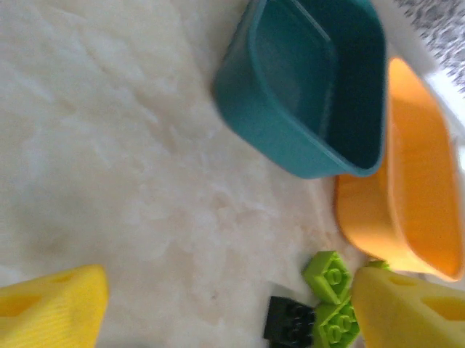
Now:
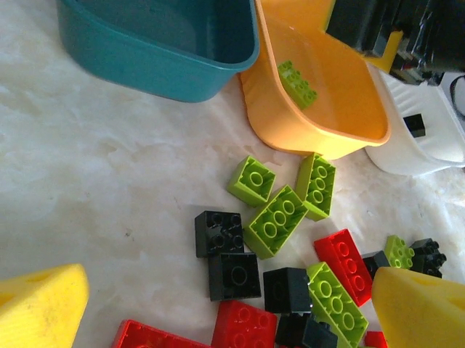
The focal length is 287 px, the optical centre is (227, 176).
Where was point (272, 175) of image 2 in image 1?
[349, 276]
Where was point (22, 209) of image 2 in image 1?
[139, 246]
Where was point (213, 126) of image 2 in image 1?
[306, 204]
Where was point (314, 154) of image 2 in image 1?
[384, 262]
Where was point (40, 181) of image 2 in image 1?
[159, 221]
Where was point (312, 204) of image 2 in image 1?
hidden
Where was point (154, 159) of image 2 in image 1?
[252, 225]
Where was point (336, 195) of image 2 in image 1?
hidden
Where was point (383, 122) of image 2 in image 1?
[458, 259]
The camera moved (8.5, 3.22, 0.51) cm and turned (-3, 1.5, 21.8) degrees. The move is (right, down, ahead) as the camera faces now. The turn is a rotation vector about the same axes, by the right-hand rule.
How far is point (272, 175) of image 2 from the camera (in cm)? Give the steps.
Match in image 1: (349, 276)
Lens distortion: small
Without the rotation = (349, 276) rotated by (3, -1.5, -21.8) degrees = (364, 209)
Shift in x = 364 - 272 = 92 px
Pixels from centre = 364 - 227 = 137 px
Depth = (focal length · move right - pixels from centre · move ahead) / shift = (287 · 8.5 - 137 · 0.51) / 92 = (2439.5 - 69.87) / 92 = 2369.63 / 92 = 25.8 cm
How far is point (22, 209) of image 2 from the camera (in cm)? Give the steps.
Match in image 1: (139, 246)
Lens distortion: small
Without the rotation = (139, 246) rotated by (3, -1.5, -21.8) degrees = (162, 260)
Shift in x = 162 - 22 = 140 px
Pixels from centre = 162 - 227 = -65 px
Depth = (focal length · move right - pixels from centre · move ahead) / shift = (287 · 8.5 - (-65) · 0.51) / 140 = (2439.5 - (-33.15)) / 140 = 2472.65 / 140 = 17.7 cm
